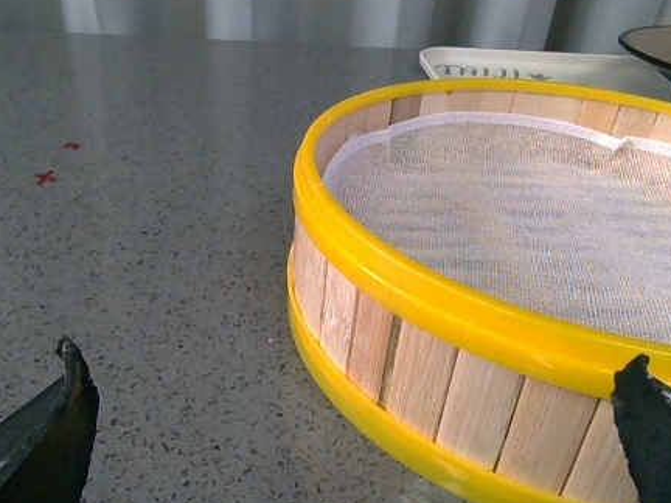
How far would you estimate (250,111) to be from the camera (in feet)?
1.541

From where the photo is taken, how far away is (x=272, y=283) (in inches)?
10.78

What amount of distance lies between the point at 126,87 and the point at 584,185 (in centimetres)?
36.5

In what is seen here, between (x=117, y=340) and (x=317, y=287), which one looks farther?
(x=117, y=340)

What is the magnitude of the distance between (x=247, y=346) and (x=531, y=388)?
113mm

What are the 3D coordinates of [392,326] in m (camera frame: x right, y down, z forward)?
(0.016, 0.021, 0.177)

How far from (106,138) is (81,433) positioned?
35.0cm

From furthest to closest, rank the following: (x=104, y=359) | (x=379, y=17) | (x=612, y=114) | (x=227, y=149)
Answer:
1. (x=379, y=17)
2. (x=227, y=149)
3. (x=612, y=114)
4. (x=104, y=359)

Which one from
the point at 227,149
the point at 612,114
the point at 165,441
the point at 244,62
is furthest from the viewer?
the point at 244,62

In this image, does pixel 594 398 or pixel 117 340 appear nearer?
pixel 594 398

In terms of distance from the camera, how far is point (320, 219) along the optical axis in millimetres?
197

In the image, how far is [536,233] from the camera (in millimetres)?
273

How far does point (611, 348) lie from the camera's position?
14.8 cm

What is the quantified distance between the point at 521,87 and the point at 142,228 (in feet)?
0.686

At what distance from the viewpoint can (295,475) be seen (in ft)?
0.613

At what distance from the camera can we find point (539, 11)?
67.2 centimetres

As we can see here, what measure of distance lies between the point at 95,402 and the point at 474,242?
192 millimetres

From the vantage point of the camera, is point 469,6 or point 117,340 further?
point 469,6

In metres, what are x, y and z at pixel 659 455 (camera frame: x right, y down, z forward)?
(0.046, 0.029, 0.091)

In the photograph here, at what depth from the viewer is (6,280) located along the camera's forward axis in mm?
260

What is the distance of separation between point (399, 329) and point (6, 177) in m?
0.277

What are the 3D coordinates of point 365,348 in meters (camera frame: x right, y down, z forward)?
(0.009, 0.030, 0.191)

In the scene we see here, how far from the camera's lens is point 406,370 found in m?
0.181
